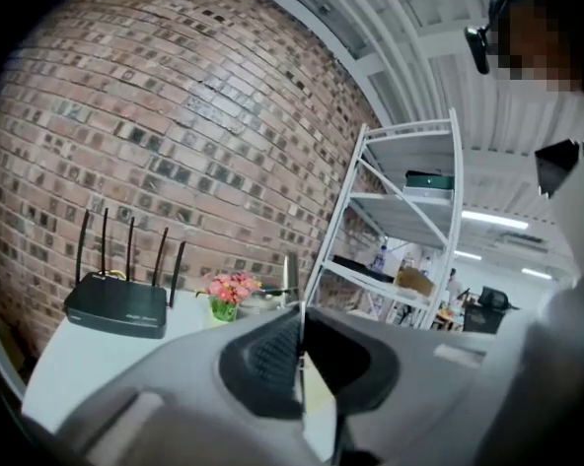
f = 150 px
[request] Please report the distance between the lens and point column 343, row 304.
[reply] 1.152 metres.
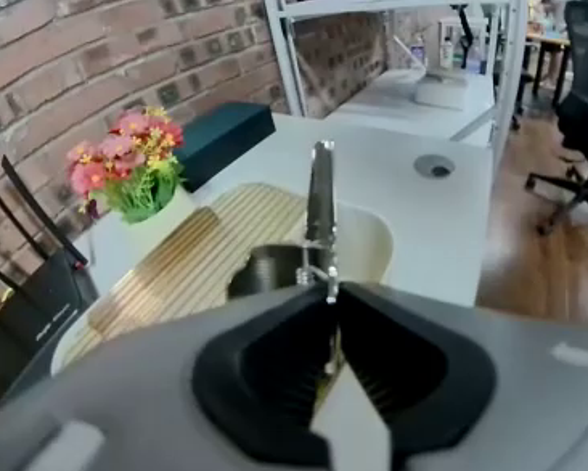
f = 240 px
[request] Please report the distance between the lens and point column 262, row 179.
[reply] 0.405 metres.
